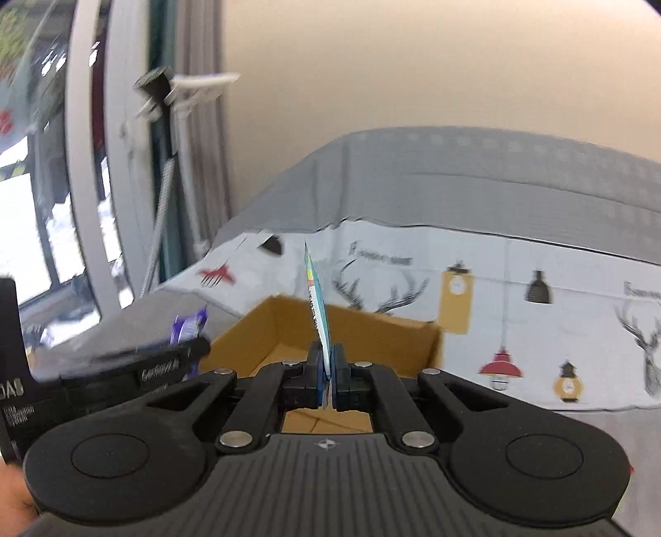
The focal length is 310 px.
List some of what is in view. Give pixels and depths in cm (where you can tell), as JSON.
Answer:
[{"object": "thin blue snack packet", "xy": [320, 314]}, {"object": "white printed cloth", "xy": [537, 322], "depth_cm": 46.4}, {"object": "purple bar", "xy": [188, 329]}]

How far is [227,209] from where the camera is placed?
1.080m

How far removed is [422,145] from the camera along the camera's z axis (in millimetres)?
632

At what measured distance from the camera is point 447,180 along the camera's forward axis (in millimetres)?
595

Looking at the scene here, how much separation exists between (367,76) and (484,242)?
1.905ft

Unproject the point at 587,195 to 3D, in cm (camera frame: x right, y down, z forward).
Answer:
(56.1, -18.0, 47.5)

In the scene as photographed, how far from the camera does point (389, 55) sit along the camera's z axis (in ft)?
2.265

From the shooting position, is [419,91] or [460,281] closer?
[460,281]

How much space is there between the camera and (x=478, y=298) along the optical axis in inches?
20.25

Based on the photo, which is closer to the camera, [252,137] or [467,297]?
[467,297]

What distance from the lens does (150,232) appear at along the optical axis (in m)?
1.020

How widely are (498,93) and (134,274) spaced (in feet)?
4.436

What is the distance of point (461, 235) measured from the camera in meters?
0.560

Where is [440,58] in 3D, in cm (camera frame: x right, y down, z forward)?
(30.0, -59.1, 63.5)

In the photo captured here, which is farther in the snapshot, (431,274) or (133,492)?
(431,274)

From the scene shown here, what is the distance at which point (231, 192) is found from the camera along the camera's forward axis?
1.090 metres

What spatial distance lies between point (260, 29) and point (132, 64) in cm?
47.7

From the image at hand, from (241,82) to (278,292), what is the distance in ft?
2.773
